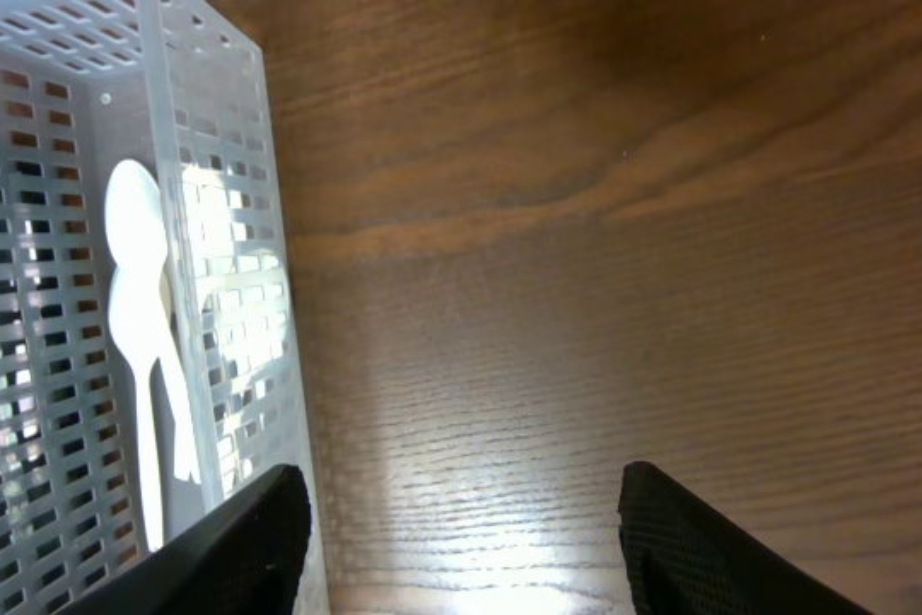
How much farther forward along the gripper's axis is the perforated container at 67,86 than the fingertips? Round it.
About 0.23m, forward only.
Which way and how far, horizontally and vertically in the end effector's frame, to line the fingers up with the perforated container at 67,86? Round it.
Go 0.20m left and 0.06m up.
